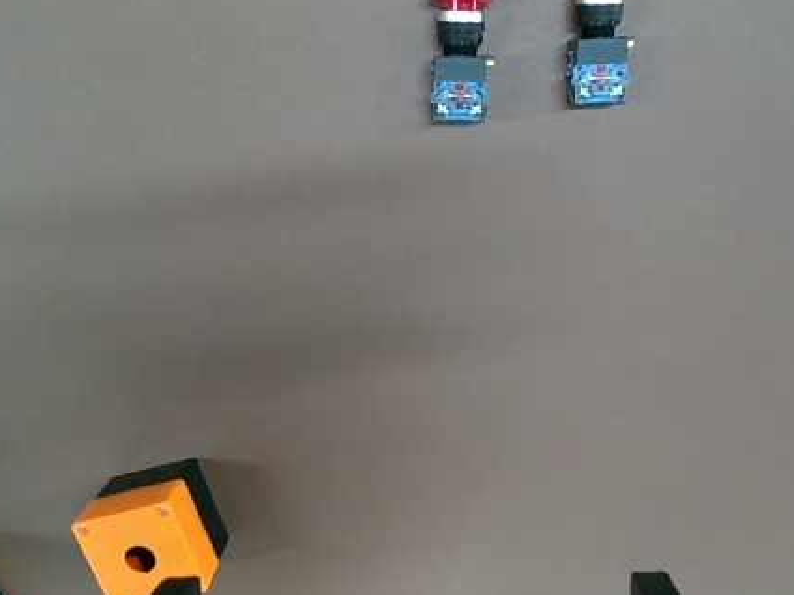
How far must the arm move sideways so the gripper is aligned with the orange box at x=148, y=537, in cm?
For the orange box at x=148, y=537: 20.5 centimeters left.
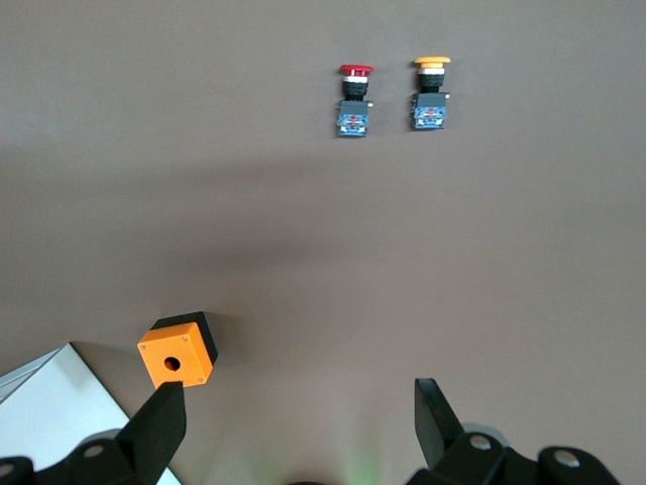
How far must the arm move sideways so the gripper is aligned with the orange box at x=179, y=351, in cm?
For the orange box at x=179, y=351: 17.6 centimeters left.
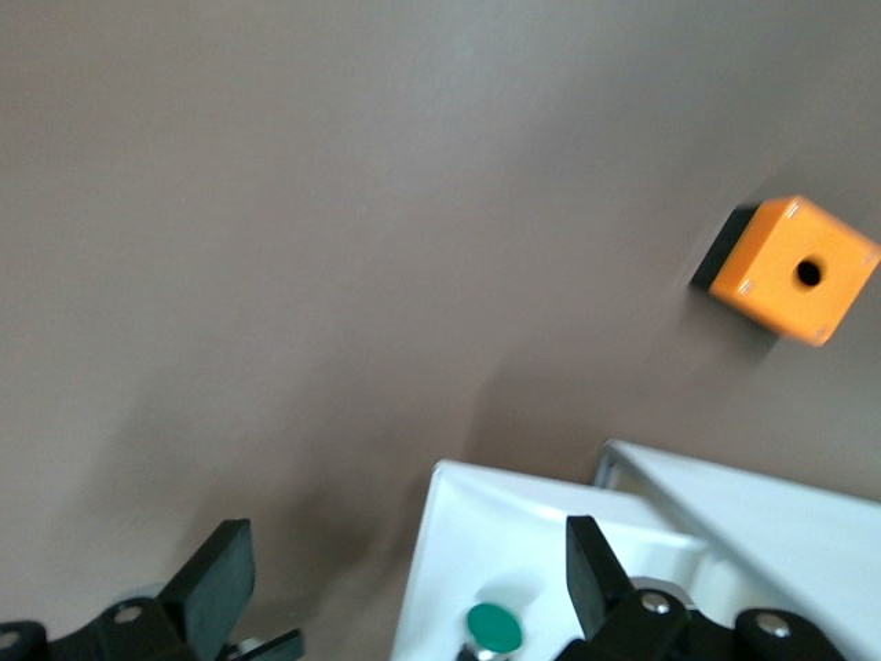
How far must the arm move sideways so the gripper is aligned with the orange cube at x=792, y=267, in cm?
For the orange cube at x=792, y=267: 24.8 centimeters right.
